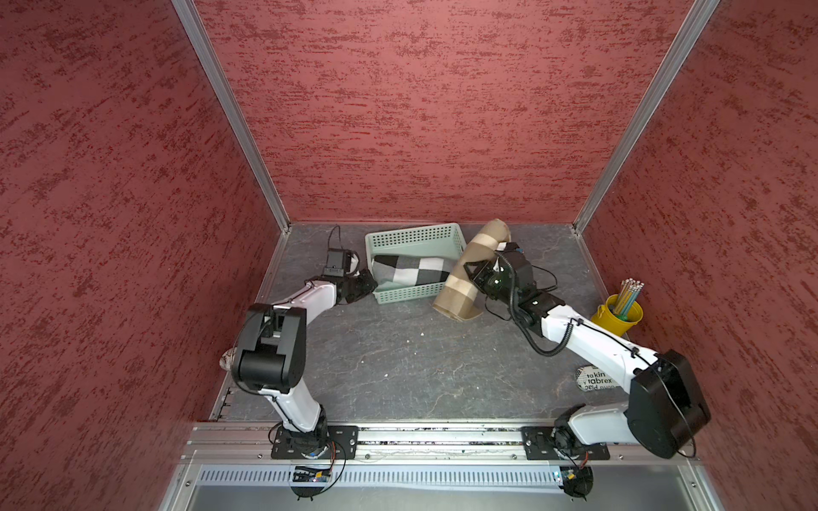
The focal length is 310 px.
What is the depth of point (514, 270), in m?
0.621
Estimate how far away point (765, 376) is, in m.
0.599
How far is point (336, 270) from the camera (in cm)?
77.0
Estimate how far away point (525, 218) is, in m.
1.250
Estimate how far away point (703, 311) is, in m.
0.732
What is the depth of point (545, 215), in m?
1.244
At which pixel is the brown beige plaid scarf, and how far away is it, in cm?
(458, 299), 78.3 cm
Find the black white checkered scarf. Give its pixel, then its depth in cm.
(390, 271), 101.0 cm
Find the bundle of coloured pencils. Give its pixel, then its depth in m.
(631, 288), 0.844 m
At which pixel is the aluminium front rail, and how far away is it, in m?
(439, 460), 0.740 m
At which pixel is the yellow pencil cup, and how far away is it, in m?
(603, 316), 0.891 m
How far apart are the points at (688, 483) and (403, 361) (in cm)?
72.2
